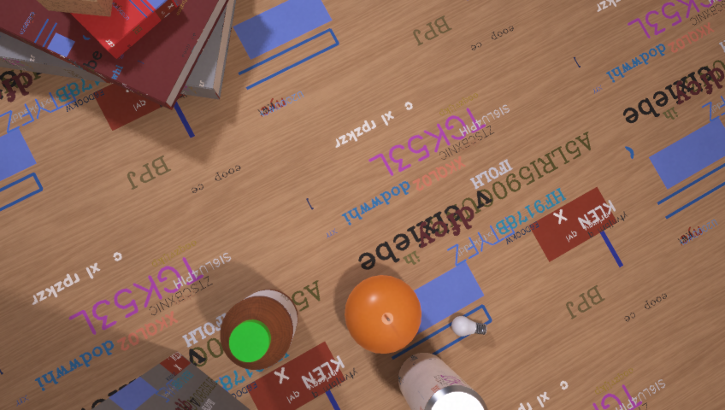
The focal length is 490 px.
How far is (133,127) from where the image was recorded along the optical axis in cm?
51.1

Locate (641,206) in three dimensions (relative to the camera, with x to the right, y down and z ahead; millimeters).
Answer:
(311, 1, 546)

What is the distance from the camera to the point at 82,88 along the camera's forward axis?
20.12 inches

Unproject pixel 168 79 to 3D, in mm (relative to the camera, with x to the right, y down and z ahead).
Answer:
(-183, -119, 463)

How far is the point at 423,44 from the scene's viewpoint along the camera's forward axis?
54.4cm

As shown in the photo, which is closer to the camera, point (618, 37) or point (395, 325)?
point (395, 325)

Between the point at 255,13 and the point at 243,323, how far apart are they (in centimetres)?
33.9

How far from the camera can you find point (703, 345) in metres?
0.537

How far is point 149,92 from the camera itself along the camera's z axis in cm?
46.0

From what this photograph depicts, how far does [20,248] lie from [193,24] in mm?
282

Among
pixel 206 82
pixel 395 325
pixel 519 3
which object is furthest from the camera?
pixel 519 3

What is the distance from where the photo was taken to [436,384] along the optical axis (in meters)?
0.396

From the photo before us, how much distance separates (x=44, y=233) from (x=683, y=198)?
2.246 ft

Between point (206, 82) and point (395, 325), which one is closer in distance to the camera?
point (395, 325)

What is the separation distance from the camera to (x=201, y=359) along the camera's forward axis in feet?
1.623

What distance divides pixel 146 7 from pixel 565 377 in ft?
1.820

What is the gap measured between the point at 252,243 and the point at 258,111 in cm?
14.1

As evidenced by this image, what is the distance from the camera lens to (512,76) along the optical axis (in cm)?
54.9

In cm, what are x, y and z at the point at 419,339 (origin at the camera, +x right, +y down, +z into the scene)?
(5.9, 14.1, 51.3)

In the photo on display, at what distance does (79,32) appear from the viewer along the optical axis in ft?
1.511

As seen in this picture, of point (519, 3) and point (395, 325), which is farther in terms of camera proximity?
point (519, 3)

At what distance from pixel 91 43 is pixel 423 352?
0.445 meters

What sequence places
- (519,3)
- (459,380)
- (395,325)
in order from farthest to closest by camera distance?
1. (519,3)
2. (395,325)
3. (459,380)
